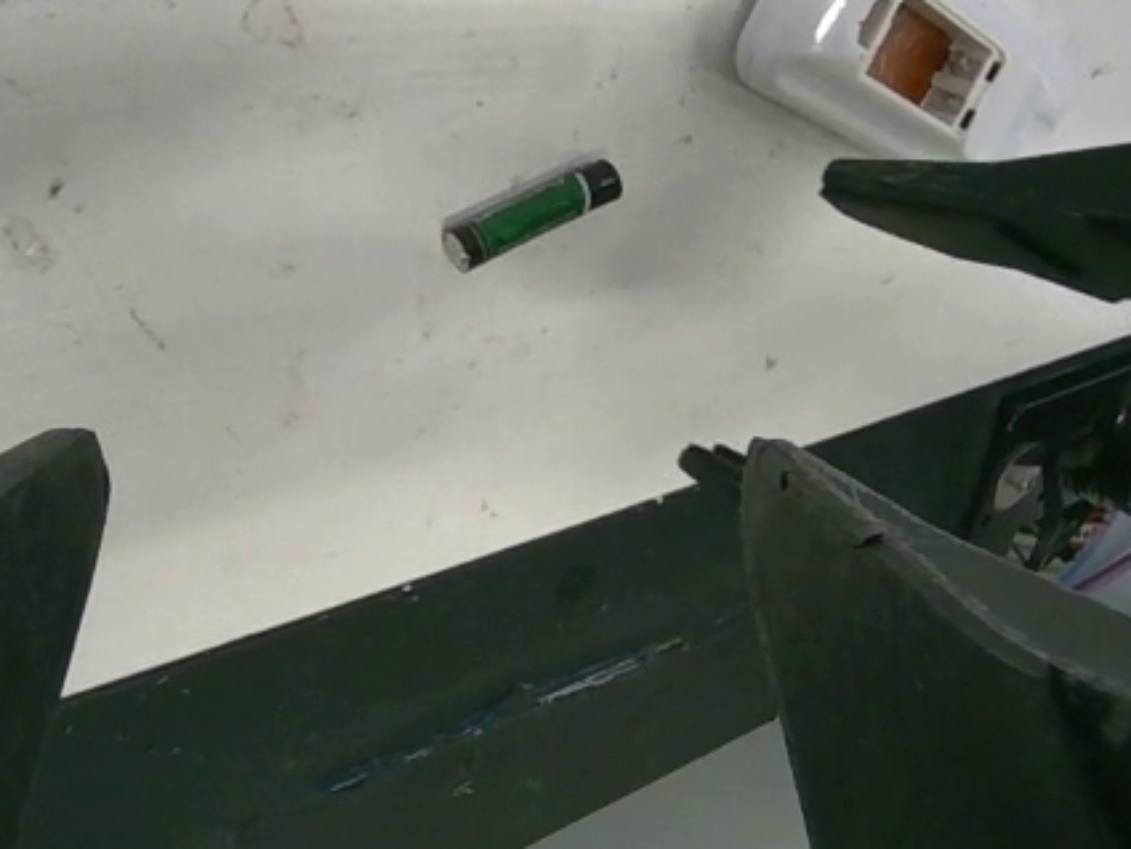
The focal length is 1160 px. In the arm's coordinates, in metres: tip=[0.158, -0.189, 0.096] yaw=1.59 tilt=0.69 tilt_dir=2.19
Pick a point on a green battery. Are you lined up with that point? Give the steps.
Green battery: pixel (570, 190)
Where the gripper would land if lowered straight down: (165, 216)
Error right in the picture ~ 0.089 m
Error up in the picture ~ -0.013 m (as if seen from straight overhead; perspective puts the point's pixel above the landing spot)
Picture right, in the arm's axes = (cos(yaw), sin(yaw)) = (cos(1.59), sin(1.59)) = (-0.019, 1.000)
Picture up, in the arm's axes = (-sin(yaw), cos(yaw)) = (-1.000, -0.019)
Move = error right * picture right + error up * picture up = 0.089 * (-0.019, 1.000) + (-0.013) * (-1.000, -0.019) = (0.011, 0.089) m
Target = tip + move = (0.158, -0.189) + (0.011, 0.089) = (0.169, -0.100) m
Distance to move = sqrt(0.011**2 + 0.089**2) = 0.090 m
Lined up (within 0.02 m)? 0.090 >= 0.02, so no
